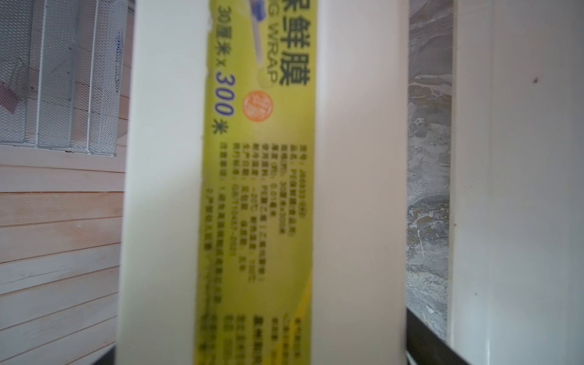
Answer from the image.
### Okay, how far behind the surface at x=521, y=65 does the surface at x=123, y=98 sit?
A: 0.03 metres
B: 0.14 metres
C: 0.07 metres
D: 0.28 metres
D

### Okay, how far behind the surface at x=435, y=60 does the surface at x=79, y=191 sit?
A: 0.24 metres
B: 0.39 metres
A

### Okay, how far behind the surface at x=424, y=219 does the surface at x=112, y=105 sit?
A: 0.86 metres
B: 0.22 metres
C: 0.11 metres
D: 0.44 metres
B

### I need the actual distance from the surface at x=521, y=65 to the surface at x=79, y=191, not the on-screen one.
A: 1.04 metres
B: 0.73 metres
C: 0.52 metres
B

### Taking depth into account, what's the distance between the surface at x=112, y=105 and the surface at x=435, y=60?
A: 0.92 metres
B: 0.58 metres
C: 2.29 metres
D: 1.45 metres
B

### Give me the range from the camera to the surface at x=91, y=42.
A: 0.09 metres
B: 0.15 metres
C: 0.42 metres
D: 0.25 metres
C

### Measure the surface at x=424, y=219 to the surface at x=123, y=98, straight line.
A: 0.26 metres
B: 0.61 metres
C: 0.40 metres
B

